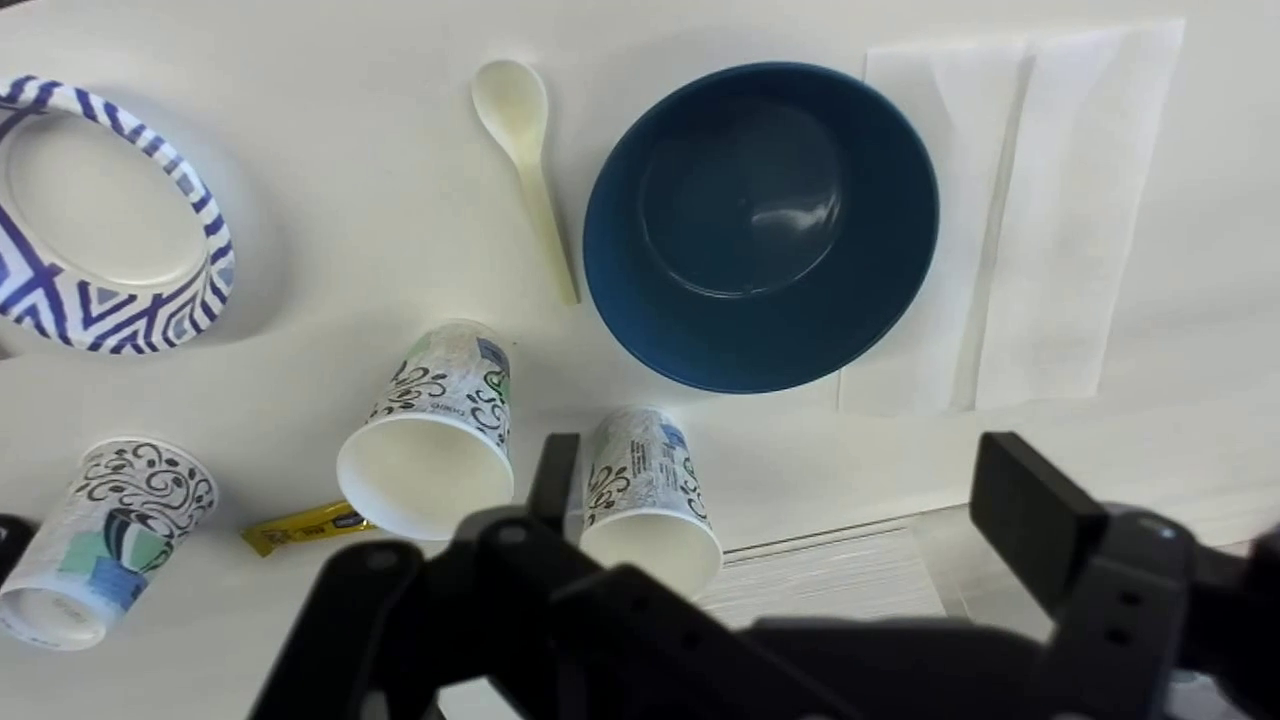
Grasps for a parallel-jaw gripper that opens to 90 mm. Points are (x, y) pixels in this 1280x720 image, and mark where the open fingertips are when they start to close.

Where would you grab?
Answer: [[842, 210], [961, 128]]

